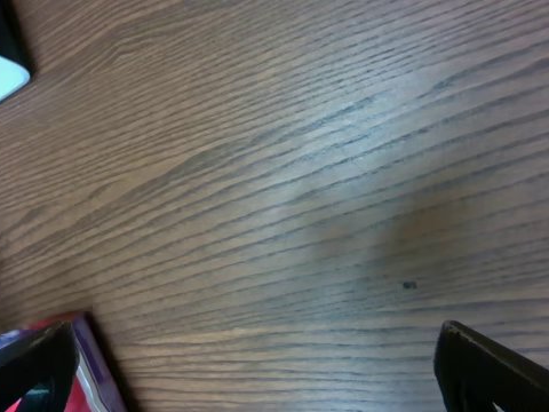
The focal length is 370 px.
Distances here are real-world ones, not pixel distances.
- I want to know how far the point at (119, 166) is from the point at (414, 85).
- Roughly 198 millimetres in a straight line.
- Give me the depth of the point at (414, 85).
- I'd say 200 millimetres.
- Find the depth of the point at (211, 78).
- It's about 232 millimetres away.
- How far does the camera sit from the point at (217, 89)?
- 232 millimetres or so.
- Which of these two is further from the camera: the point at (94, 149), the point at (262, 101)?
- The point at (94, 149) lies farther out.
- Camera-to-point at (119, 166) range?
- The camera is 260 millimetres from the point at (119, 166).
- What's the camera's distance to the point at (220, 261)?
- Around 245 millimetres.
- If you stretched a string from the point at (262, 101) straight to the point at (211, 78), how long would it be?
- It comes to 38 millimetres.
